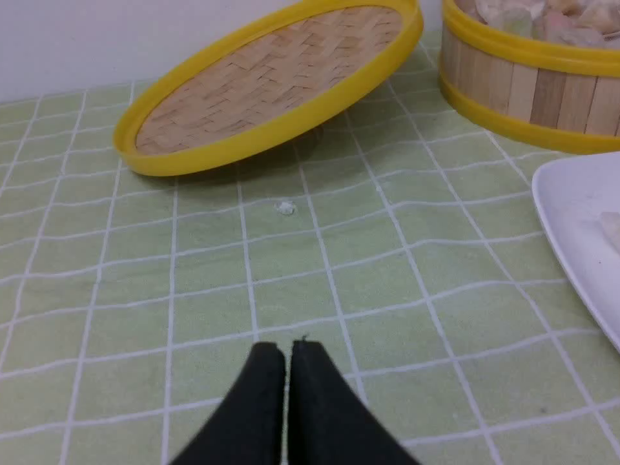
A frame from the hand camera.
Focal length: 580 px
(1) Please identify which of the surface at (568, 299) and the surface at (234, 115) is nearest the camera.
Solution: The surface at (568, 299).
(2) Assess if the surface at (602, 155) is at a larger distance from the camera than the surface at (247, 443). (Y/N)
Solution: Y.
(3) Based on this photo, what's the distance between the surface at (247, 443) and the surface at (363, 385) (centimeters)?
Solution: 21.2 cm.
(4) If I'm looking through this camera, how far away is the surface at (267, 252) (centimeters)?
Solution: 36.1 cm.
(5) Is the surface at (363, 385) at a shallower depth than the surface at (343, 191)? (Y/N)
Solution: Y.
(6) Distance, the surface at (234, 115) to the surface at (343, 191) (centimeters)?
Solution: 13.2 cm.
